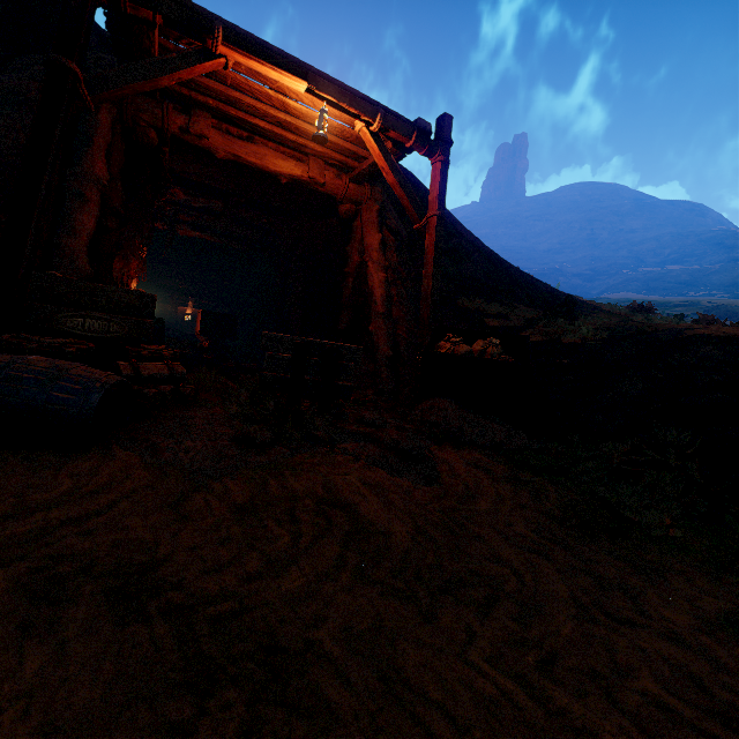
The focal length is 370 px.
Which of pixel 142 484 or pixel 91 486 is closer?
pixel 91 486

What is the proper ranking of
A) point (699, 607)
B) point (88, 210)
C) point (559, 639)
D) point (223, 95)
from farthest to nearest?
1. point (223, 95)
2. point (88, 210)
3. point (699, 607)
4. point (559, 639)

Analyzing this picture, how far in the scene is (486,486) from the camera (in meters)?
3.69

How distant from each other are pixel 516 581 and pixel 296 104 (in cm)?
686

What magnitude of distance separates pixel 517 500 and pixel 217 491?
2647 mm

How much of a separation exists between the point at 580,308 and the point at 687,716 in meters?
10.2

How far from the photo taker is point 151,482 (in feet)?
8.35

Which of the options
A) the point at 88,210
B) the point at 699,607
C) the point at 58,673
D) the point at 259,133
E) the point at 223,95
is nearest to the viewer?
the point at 58,673

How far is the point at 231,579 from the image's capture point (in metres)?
1.83

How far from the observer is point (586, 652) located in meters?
1.74

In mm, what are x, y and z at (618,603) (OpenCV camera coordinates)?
(1461, 1373, 2170)

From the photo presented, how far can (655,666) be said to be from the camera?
171cm

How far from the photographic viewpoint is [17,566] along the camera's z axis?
5.37 feet

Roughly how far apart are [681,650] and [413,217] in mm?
5971

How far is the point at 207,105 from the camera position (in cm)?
612

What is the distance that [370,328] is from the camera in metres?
7.03

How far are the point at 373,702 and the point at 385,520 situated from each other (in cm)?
128

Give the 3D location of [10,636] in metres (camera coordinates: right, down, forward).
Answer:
(-1.30, 0.97, 1.34)

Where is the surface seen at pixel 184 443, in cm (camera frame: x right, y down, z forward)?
(-157, 63, 313)

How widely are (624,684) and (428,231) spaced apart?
19.5 ft

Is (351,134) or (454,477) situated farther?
(351,134)

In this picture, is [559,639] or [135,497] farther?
[135,497]

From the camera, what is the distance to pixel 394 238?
8.20 m
